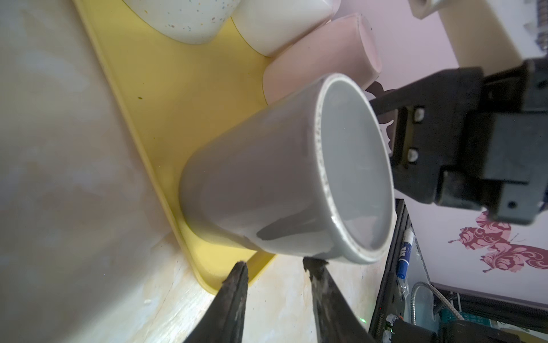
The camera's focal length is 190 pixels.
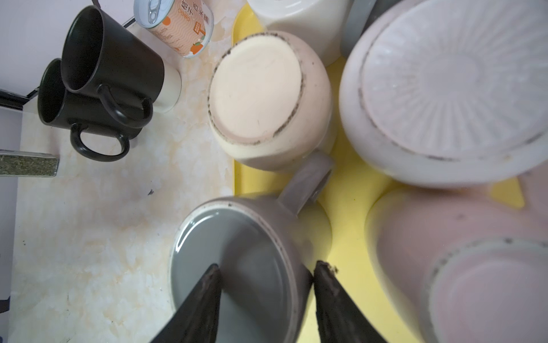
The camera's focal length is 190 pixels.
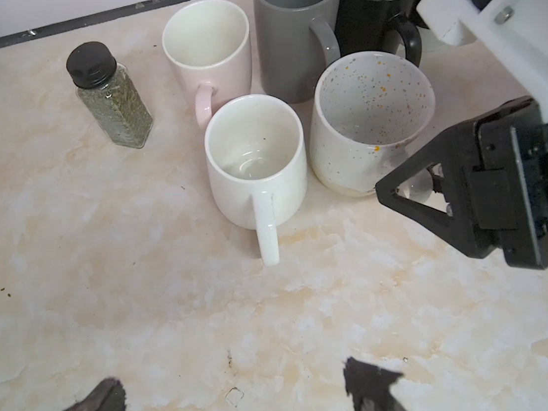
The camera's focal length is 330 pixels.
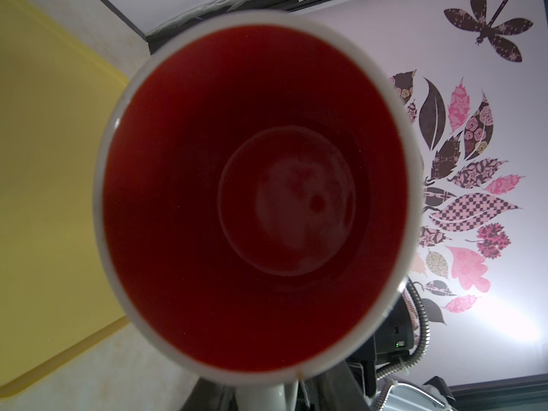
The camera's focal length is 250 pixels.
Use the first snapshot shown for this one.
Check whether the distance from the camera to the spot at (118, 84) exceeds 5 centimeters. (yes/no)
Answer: yes
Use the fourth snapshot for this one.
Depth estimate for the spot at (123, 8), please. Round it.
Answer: 51 centimeters
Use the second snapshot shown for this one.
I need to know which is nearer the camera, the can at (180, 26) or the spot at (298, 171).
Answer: the spot at (298, 171)
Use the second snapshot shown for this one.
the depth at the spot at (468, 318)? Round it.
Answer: 6 centimeters
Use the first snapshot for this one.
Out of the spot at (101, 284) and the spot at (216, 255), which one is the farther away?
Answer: the spot at (216, 255)
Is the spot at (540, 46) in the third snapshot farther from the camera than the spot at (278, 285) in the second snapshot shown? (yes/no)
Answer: yes
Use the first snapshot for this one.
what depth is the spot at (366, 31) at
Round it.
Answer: 16 centimeters
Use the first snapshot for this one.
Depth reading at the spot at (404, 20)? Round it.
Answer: 38 centimeters
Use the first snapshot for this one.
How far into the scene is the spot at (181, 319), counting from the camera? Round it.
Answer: 13 centimeters
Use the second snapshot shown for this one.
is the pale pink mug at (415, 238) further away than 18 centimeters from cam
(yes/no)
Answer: no
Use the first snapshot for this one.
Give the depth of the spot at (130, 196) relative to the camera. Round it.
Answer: 12 centimeters
